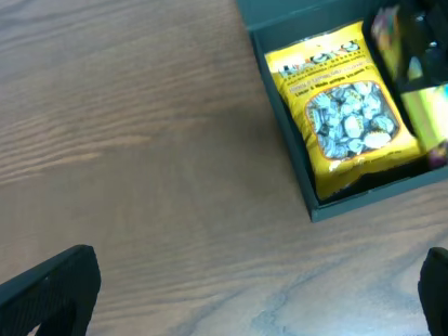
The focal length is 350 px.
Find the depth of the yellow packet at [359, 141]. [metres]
0.335 m

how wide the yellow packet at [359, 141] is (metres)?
0.095 m

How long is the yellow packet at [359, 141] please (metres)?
0.154 m

